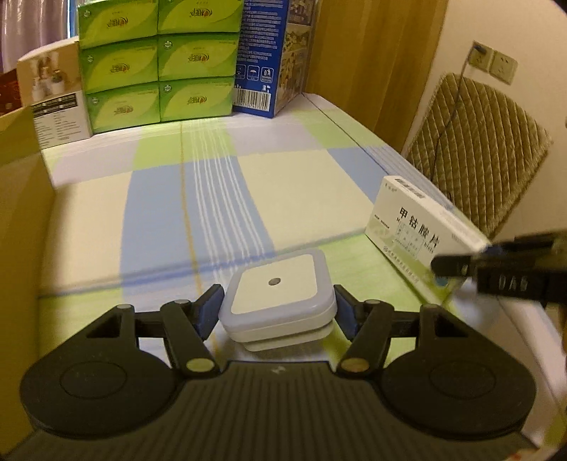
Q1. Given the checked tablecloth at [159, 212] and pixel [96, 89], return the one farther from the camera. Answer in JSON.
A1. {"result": "pixel [96, 89]"}

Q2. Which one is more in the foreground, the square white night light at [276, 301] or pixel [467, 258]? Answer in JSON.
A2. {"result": "square white night light at [276, 301]"}

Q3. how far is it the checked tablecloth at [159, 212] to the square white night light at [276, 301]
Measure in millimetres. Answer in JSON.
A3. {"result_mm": 192}

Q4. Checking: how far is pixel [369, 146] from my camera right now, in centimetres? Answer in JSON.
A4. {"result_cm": 44.7}

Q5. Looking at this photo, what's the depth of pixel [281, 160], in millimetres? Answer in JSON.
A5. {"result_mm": 367}

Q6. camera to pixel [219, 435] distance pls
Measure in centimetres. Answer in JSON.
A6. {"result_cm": 3.8}

